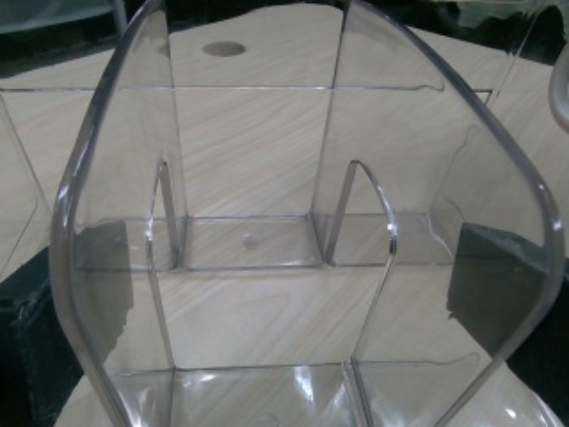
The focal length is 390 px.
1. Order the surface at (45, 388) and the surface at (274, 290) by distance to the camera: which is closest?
surface at (45, 388)
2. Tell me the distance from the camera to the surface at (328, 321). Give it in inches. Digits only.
7.6
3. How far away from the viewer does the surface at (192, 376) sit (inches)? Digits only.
6.6
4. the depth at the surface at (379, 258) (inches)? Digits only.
8.8
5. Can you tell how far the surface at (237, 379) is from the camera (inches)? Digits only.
6.6
